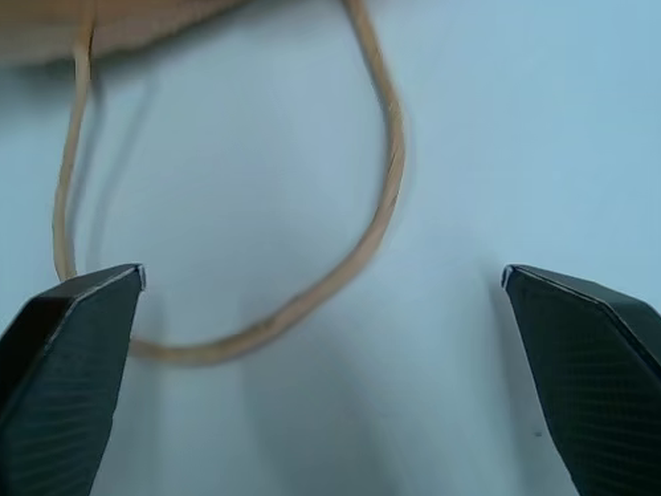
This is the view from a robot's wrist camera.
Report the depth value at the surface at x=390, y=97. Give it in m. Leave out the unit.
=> 0.128
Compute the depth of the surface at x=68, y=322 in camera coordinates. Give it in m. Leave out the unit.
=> 0.068
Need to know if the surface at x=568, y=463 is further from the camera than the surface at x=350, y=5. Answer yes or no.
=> no
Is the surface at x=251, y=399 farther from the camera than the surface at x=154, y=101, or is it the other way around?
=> surface at x=154, y=101
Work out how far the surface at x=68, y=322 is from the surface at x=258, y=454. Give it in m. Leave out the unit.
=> 0.058
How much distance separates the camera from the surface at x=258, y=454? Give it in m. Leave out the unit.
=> 0.111
